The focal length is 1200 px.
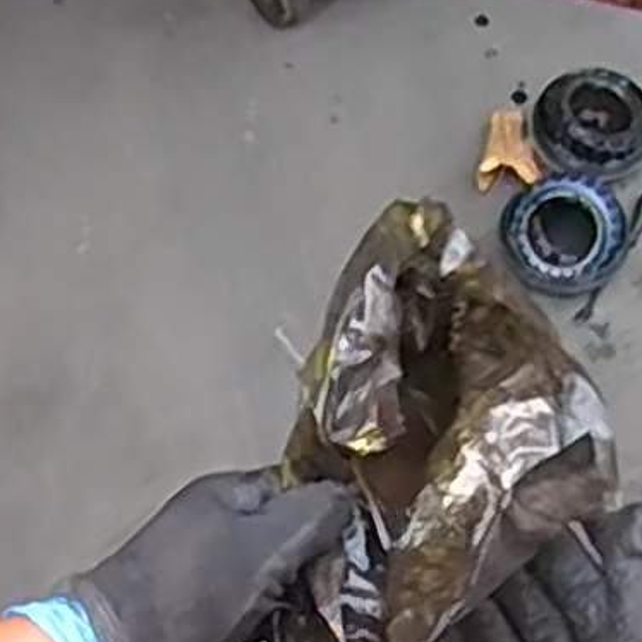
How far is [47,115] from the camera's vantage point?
173.8 cm

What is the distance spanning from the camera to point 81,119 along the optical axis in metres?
1.727

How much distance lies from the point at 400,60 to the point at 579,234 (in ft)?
1.212

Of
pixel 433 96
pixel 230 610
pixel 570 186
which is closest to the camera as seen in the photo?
pixel 230 610

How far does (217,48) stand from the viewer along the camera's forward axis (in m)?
1.744

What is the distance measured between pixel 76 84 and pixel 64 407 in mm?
477

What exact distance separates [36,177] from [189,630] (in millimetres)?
1336

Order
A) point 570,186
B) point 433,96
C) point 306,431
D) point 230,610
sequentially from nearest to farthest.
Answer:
point 230,610
point 306,431
point 570,186
point 433,96

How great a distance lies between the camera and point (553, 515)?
1.490ft

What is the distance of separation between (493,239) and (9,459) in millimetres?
689

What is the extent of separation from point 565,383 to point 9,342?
120.5cm

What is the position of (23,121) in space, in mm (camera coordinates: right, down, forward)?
(-417, -279, 1735)

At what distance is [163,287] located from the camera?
1613mm

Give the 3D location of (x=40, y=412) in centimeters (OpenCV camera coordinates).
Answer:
(-36.5, 12.0, 158.2)

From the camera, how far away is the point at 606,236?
147.8 centimetres

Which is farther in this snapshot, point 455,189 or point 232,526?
point 455,189

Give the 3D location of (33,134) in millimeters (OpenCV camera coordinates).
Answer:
(-400, -258, 1724)

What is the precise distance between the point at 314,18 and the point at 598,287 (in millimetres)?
569

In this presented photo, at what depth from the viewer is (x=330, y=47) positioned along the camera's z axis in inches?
67.91

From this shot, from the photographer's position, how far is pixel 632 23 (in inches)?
64.92

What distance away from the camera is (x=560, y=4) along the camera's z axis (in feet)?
5.501

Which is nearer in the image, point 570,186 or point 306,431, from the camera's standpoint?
point 306,431

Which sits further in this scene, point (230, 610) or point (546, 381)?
point (546, 381)
